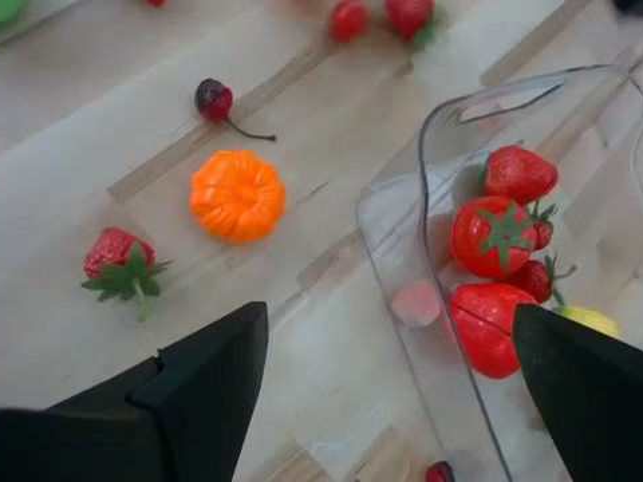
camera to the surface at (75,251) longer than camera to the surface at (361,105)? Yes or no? No
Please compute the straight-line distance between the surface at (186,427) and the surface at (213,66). The vector from the surface at (186,427) to the surface at (213,66) has a length of 25.7 cm.
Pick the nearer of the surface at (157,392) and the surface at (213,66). In the comparison between the surface at (157,392) and the surface at (213,66), the closer to the camera is the surface at (157,392).
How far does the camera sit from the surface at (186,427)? From the viewpoint of this photo, the surface at (186,427) is 6.7 cm away.
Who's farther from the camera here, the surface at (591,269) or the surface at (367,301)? In terms of distance to the camera, between the surface at (591,269) and the surface at (367,301) the larger belongs to the surface at (591,269).
